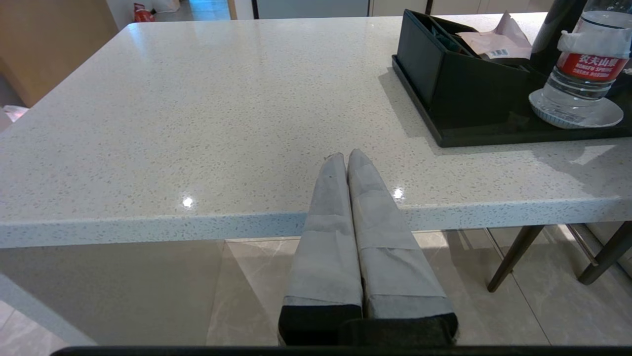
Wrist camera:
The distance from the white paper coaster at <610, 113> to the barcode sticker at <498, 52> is 16.2 cm.
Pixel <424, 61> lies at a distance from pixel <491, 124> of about 12.2 cm.
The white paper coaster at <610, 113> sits 40.5 cm from the camera.
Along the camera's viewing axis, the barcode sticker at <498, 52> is 40.6 cm out.
